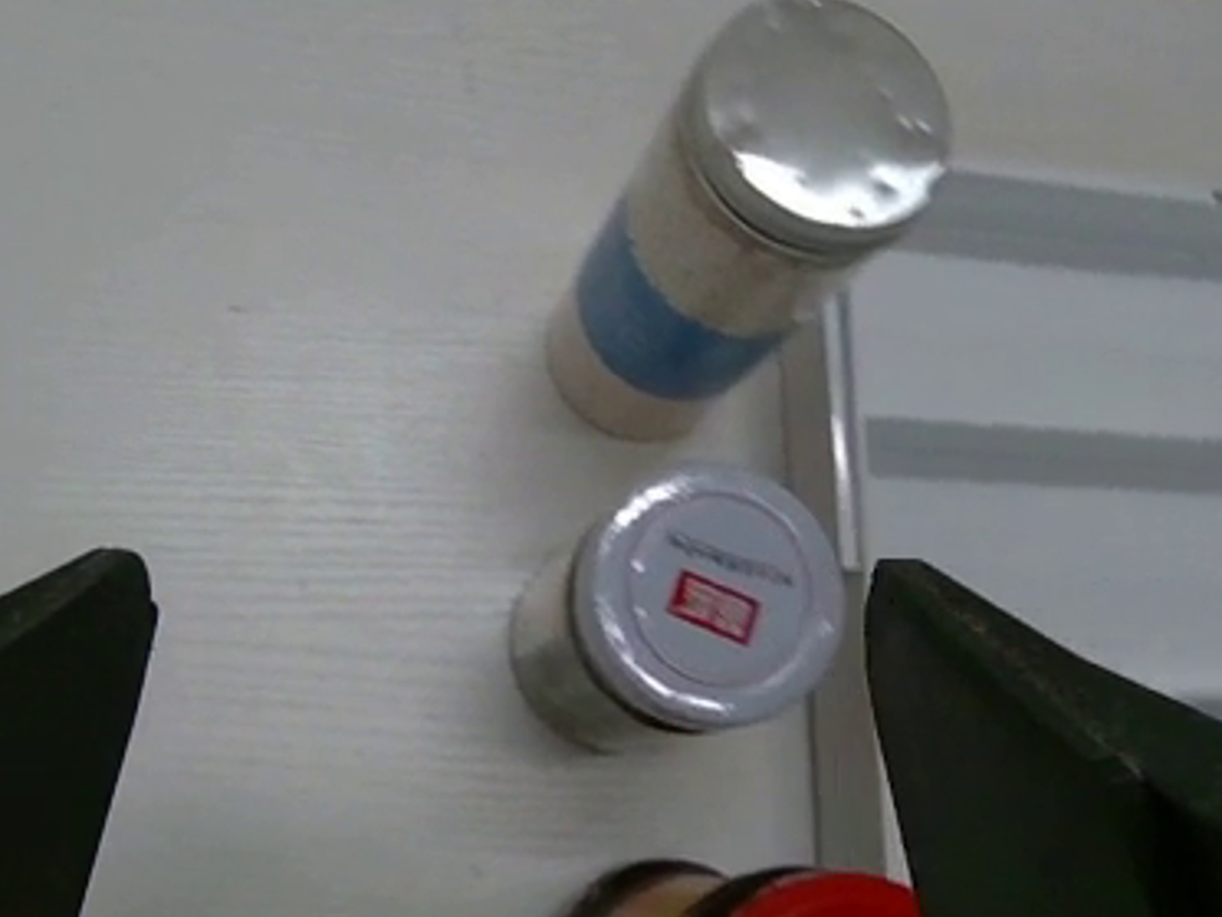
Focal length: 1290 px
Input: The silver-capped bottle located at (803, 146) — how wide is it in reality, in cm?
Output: 5.2 centimeters
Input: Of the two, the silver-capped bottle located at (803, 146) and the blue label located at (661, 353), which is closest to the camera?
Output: the silver-capped bottle
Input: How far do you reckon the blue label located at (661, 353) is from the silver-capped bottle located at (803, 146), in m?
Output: 0.084 meters
